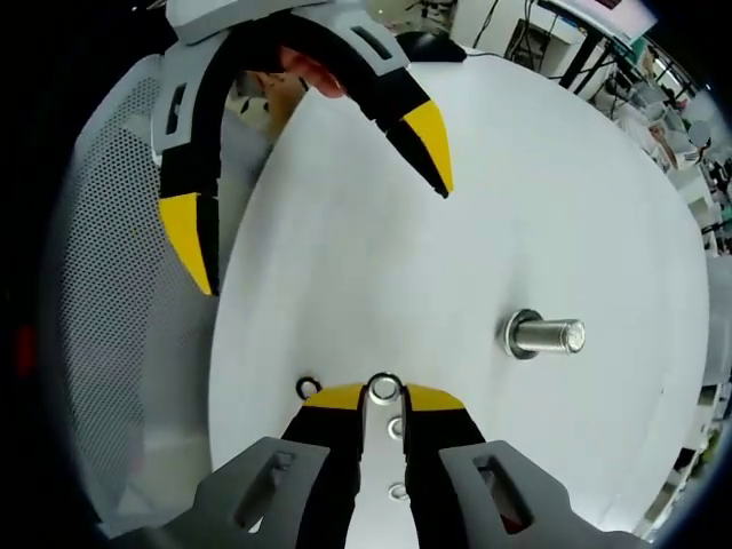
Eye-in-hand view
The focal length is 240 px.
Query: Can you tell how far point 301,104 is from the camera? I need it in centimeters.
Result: about 20.0 centimeters
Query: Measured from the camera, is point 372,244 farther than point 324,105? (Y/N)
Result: N
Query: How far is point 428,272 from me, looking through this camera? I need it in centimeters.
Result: about 16.6 centimeters
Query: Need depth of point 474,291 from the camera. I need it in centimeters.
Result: about 16.3 centimeters
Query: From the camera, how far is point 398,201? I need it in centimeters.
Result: about 17.6 centimeters
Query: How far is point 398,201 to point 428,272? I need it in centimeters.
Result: about 5.8 centimeters
